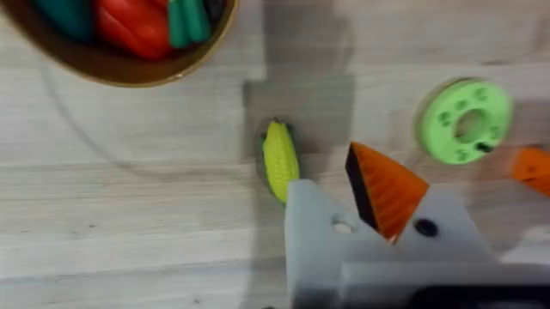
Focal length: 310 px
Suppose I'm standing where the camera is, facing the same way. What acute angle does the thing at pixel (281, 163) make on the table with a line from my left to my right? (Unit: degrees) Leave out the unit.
83
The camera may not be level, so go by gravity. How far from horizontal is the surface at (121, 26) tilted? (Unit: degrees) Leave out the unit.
22
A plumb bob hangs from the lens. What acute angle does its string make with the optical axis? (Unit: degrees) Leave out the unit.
17
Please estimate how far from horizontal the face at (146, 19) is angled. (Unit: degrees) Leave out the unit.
14
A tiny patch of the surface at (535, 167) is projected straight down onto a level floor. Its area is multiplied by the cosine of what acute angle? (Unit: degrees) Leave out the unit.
64
